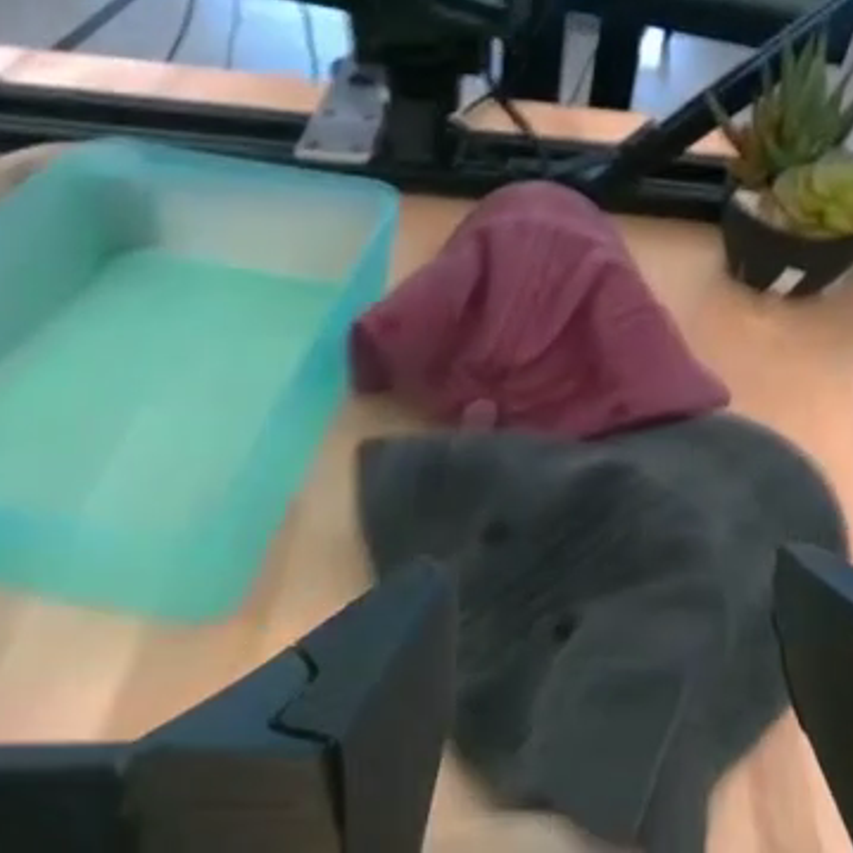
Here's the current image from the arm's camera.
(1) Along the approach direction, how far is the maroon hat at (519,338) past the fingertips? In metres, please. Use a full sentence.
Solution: The maroon hat at (519,338) lies ahead of the gripper tips, along the gripper axis, by 0.282 m.
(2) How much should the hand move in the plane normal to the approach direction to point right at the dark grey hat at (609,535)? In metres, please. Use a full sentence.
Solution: The in-plane displacement from the gripper axis to the dark grey hat at (609,535) amounts to 0.016 m right and 0.082 m down.
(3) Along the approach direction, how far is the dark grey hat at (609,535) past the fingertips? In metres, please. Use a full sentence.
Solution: The dark grey hat at (609,535) lies ahead of the gripper tips, along the gripper axis, by 0.167 m.
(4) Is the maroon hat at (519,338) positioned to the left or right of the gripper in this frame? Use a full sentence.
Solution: Compared with the jaws, the maroon hat at (519,338) is off to the left.
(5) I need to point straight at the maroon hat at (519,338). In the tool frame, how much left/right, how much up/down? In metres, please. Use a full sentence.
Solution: In the end effector's frame, pointing the fingers straight at the maroon hat at (519,338) calls for a shift of 0.021 m left and 0.032 m down.
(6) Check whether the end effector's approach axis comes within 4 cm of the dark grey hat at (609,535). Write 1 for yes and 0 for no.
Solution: 0
